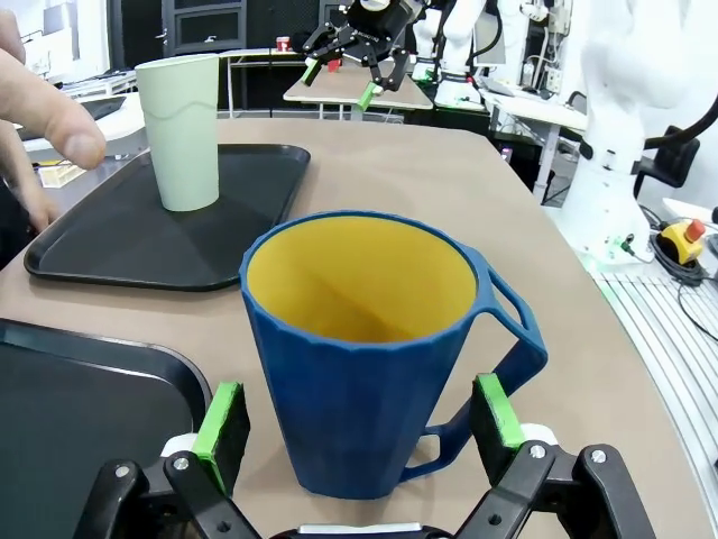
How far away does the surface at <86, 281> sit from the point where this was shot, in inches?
11.4 in.
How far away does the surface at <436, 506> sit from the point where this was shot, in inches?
6.8 in.
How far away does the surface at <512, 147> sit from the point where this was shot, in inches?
94.9 in.
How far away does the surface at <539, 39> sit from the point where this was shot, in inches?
145.0 in.
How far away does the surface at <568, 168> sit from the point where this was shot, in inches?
124.9 in.
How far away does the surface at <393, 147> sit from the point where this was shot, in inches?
24.2 in.
